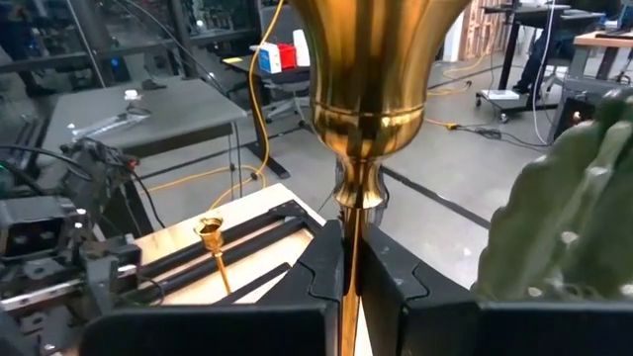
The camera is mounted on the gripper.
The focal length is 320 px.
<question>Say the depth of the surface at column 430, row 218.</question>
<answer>199.7 cm</answer>
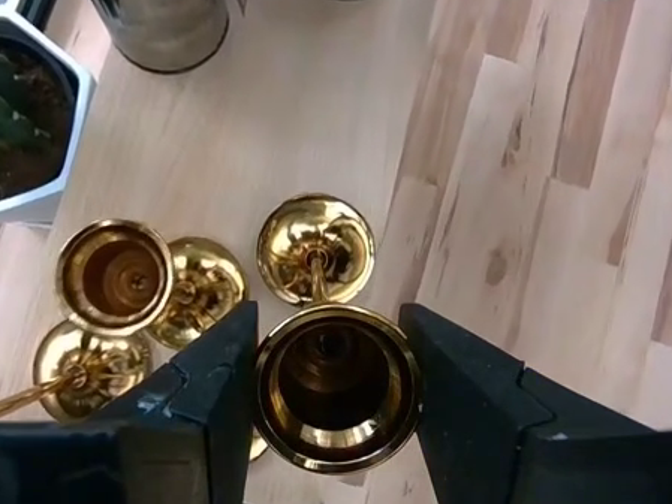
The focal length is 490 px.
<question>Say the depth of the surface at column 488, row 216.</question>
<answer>47.5 cm</answer>
